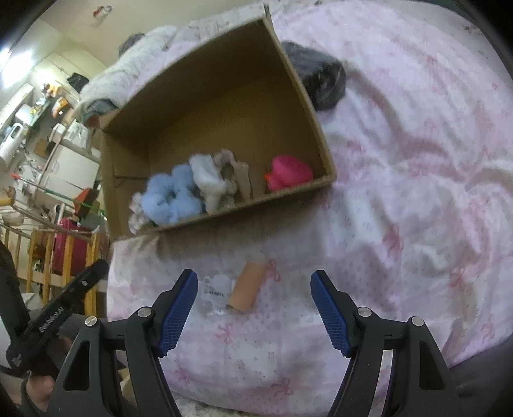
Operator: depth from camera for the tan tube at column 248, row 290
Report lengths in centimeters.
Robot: About 18.8 cm.
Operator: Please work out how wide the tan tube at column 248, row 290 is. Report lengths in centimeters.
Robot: About 2.6 cm.
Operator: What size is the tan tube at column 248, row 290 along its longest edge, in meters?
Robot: About 0.054 m.
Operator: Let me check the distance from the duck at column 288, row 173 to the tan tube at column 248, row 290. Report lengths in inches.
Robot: About 4.8 in.
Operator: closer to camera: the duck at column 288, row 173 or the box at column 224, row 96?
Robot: The duck.
